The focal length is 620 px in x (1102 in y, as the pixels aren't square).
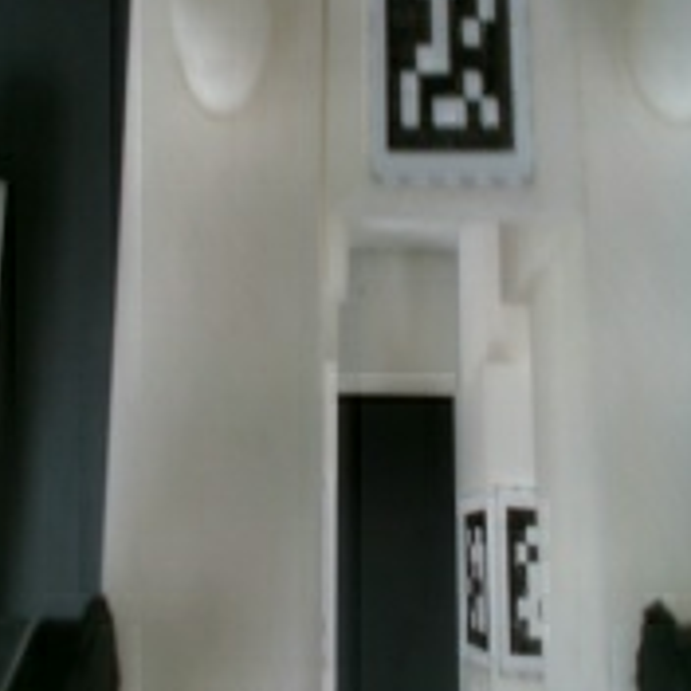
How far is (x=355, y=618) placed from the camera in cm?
21.1

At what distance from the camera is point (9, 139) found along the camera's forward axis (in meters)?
0.193

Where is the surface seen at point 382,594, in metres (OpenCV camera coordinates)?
(0.013, 0.048, 0.211)

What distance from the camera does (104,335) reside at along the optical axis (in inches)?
7.97

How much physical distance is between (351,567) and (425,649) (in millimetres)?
31

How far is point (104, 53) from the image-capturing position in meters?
0.189

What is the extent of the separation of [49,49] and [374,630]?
0.148m

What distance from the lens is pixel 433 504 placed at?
0.206 meters

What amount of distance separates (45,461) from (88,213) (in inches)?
2.01

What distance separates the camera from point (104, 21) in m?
0.188

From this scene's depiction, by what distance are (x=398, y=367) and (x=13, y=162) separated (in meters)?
0.127

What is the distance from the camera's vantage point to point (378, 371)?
6.54 inches

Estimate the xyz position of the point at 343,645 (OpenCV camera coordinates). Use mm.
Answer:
(-1, 58, 212)

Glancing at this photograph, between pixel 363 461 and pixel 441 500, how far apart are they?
0.089ft

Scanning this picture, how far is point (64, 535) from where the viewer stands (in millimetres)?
213

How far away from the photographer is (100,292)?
200 mm

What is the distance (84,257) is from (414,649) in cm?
13.2

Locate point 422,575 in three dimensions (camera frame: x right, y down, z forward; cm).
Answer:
(2.6, 4.4, 21.0)
